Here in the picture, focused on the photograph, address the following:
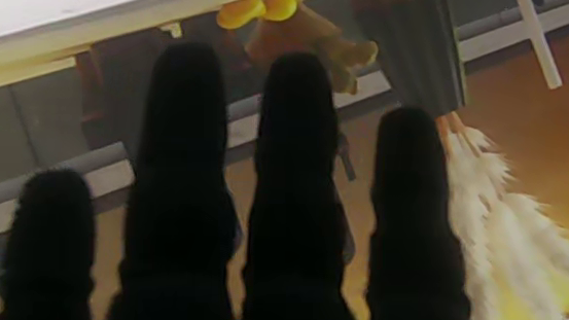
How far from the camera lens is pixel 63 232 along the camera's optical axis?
0.408 ft

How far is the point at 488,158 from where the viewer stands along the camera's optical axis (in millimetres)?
697

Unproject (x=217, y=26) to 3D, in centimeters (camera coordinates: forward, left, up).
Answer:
(59.6, 7.2, 14.4)

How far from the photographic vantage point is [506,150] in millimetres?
709

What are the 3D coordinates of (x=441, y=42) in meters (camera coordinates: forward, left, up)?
(0.686, -0.197, 0.147)

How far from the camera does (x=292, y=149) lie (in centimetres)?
11.8

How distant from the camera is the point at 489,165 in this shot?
698 millimetres

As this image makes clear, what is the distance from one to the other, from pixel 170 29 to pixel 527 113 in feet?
1.526

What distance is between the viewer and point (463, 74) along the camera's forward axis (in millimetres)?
697

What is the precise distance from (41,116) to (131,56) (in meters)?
0.104

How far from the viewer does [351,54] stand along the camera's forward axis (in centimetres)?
64.2

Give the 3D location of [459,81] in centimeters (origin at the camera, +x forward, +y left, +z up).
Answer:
(69.3, -22.0, 9.9)

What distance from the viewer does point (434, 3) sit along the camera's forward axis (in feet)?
2.254

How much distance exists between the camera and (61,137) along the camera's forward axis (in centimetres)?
56.1
